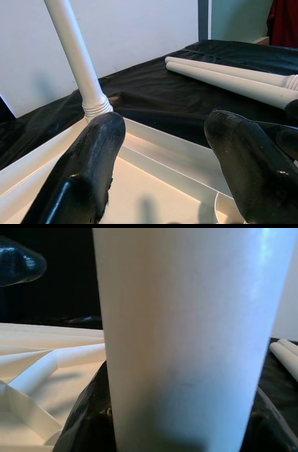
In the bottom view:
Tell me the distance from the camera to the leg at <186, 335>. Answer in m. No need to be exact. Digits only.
0.05
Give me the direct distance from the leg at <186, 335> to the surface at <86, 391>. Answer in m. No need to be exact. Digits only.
0.04
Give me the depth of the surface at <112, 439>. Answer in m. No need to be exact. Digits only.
0.06
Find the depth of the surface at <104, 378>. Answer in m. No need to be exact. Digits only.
0.07
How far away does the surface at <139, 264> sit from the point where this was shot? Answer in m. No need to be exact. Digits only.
0.05
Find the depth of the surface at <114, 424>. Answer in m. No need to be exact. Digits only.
0.06
